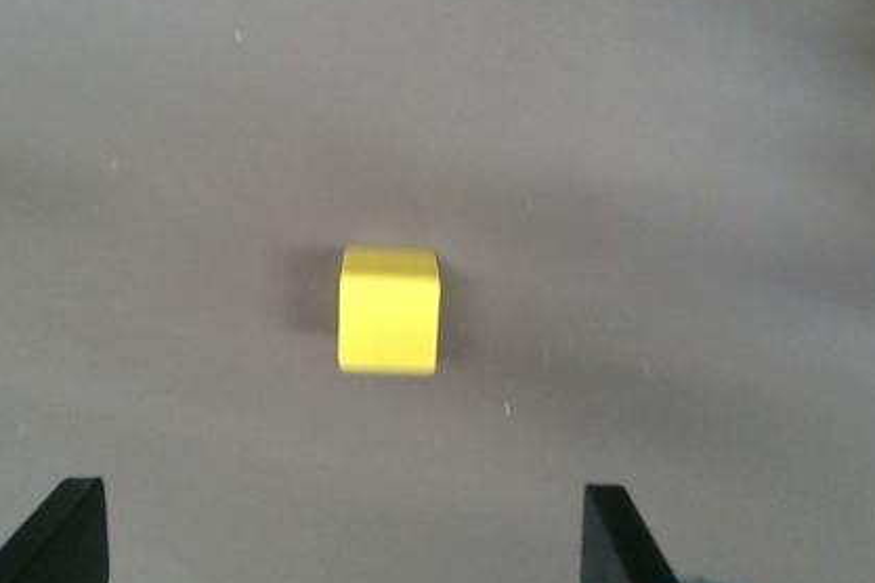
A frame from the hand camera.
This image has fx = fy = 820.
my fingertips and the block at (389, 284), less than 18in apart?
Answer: yes
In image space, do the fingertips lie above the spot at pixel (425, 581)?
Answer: yes
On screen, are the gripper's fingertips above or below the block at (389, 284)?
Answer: below
